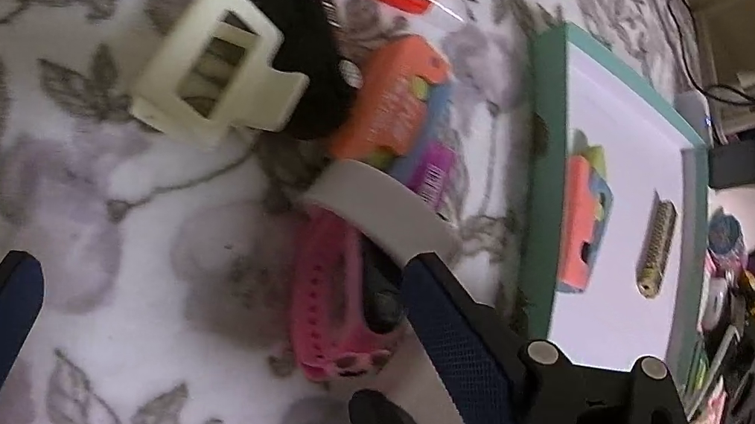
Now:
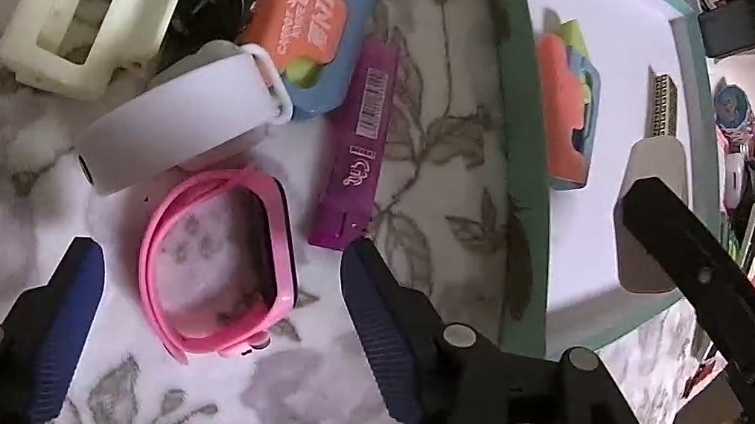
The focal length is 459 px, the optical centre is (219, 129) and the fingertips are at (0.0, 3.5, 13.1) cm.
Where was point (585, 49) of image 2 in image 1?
[605, 172]
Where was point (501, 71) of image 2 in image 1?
[532, 182]
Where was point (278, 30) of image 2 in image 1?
[370, 119]
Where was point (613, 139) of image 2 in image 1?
[613, 254]
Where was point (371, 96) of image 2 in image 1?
[428, 189]
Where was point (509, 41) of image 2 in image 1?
[544, 157]
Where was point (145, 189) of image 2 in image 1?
[231, 238]
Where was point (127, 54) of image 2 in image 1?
[250, 121]
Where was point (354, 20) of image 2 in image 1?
[431, 123]
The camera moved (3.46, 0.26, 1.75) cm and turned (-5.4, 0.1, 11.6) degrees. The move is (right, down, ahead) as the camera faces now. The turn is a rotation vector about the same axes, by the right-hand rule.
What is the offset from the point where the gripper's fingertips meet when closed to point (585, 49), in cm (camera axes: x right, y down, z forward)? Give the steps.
Match in image 1: (605, 172)
Lens distortion: too large to triangulate
Depth by eye: about 19.1 cm
Right of the camera: about 20.3 cm
Down from the camera: about -4.5 cm
From the fingertips = (right, down, depth) - fingertips = (20.3, -4.5, 19.1) - (0.0, 3.5, 13.1) = (20.3, -8.0, 6.0) cm
Would the fingertips close on that exact spot? no
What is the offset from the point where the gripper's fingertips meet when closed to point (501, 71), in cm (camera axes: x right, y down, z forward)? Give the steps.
Match in image 1: (532, 182)
Lens distortion: too large to triangulate
Depth by eye: about 18.8 cm
Right of the camera: about 13.5 cm
Down from the camera: about -2.8 cm
From the fingertips = (right, down, depth) - fingertips = (13.5, -2.8, 18.8) - (0.0, 3.5, 13.1) = (13.5, -6.3, 5.7) cm
Would the fingertips close on that exact spot? no
